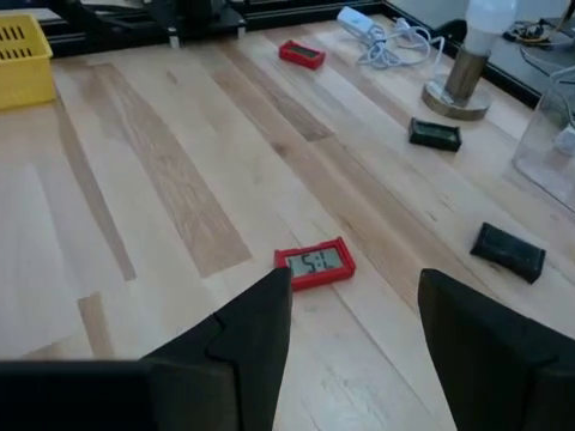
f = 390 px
[request] Compute the depth difference, the spot at pixel (4, 150) minus the spot at pixel (49, 271).
[reply] Approx. 9.0cm.
[request] Compute the depth difference, the spot at pixel (573, 40) minus the spot at pixel (419, 370).
[reply] Approx. 237.8cm.
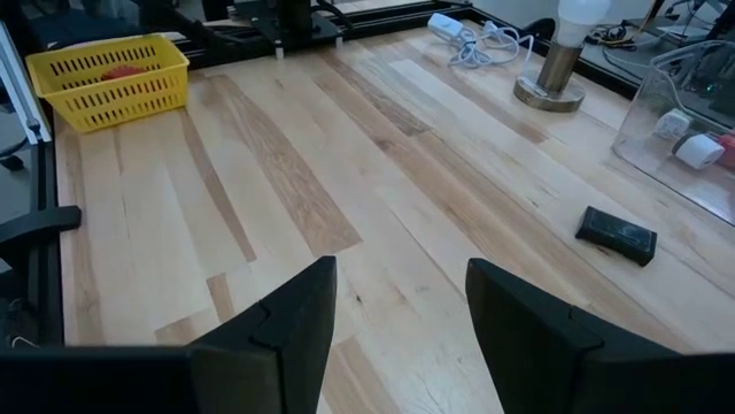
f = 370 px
[request] Compute the depth difference, the spot at pixel (445, 58) minus the spot at pixel (224, 270).
[reply] Approx. 31.6cm.
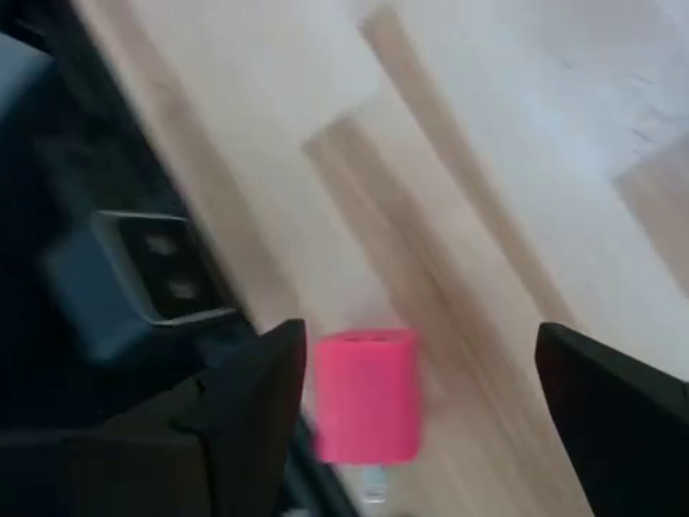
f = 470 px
[request] Compute the depth difference, the spot at pixel (274, 296) minus the spot at pixel (635, 289).
[reply] Approx. 3.7cm.
